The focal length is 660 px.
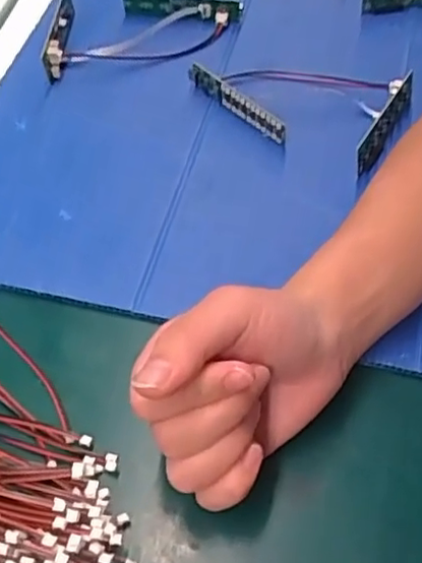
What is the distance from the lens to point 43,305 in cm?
36.3

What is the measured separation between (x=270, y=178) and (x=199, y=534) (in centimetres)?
21.8

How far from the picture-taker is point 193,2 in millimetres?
483

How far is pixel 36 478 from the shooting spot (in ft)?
0.953

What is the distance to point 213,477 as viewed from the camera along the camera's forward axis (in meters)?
0.261

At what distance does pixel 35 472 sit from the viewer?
0.962 ft

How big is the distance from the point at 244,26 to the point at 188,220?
18.4 cm

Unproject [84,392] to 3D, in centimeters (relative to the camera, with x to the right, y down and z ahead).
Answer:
(-6.3, 5.6, 33.1)

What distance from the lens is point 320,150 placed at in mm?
430

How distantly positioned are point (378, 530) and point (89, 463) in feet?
0.440

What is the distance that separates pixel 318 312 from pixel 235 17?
0.941 feet

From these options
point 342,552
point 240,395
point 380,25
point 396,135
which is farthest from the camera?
point 380,25

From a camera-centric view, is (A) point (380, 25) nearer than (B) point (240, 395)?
No

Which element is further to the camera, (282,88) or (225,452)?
(282,88)

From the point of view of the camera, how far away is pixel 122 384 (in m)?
0.331

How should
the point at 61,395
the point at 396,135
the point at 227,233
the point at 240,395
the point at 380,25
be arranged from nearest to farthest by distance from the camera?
1. the point at 240,395
2. the point at 61,395
3. the point at 227,233
4. the point at 396,135
5. the point at 380,25

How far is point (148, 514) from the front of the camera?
11.45 inches

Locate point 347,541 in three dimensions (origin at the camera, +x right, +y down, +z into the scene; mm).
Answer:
(60, 115, 279)

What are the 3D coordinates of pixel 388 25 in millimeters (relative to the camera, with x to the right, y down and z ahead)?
(130, -183, 502)

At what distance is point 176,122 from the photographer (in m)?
0.451

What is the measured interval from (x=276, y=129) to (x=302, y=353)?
18.7cm

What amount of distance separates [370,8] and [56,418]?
37.1 centimetres
